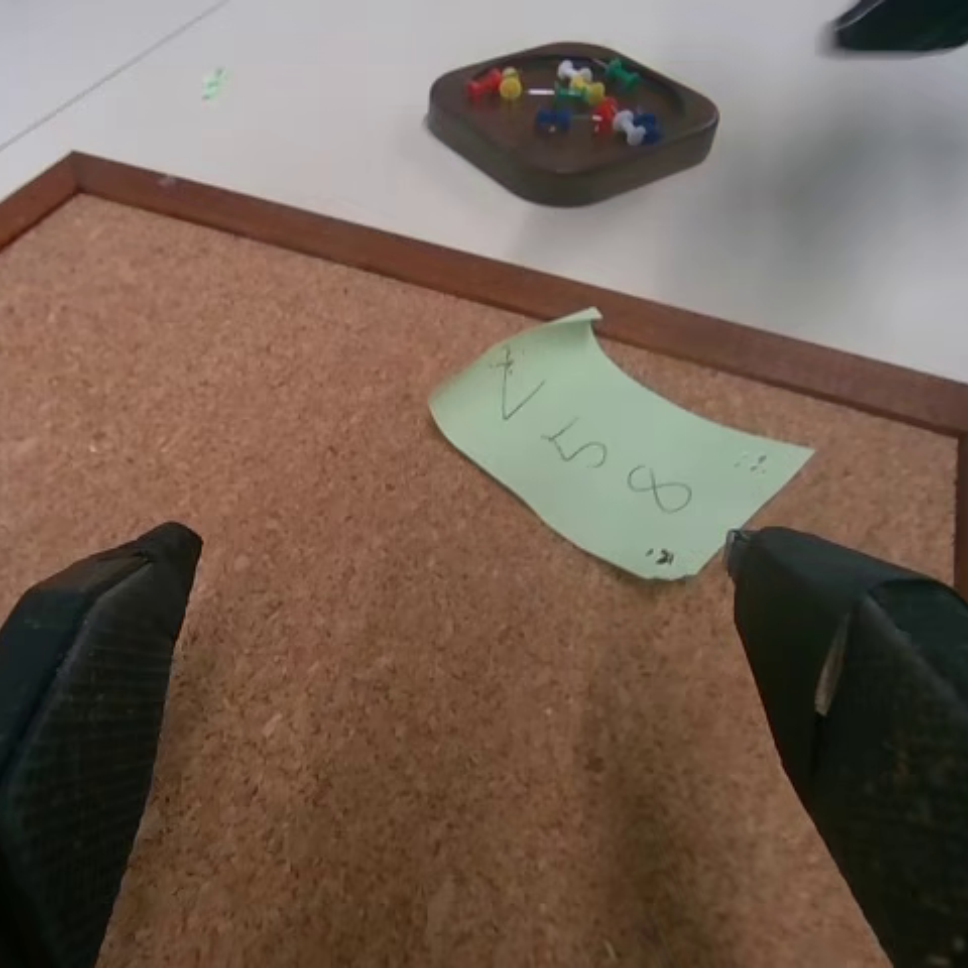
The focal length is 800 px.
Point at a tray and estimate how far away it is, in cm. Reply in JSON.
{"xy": [573, 160], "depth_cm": 26.7}
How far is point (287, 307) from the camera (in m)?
0.215
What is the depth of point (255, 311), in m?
0.215
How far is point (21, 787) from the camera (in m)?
0.060
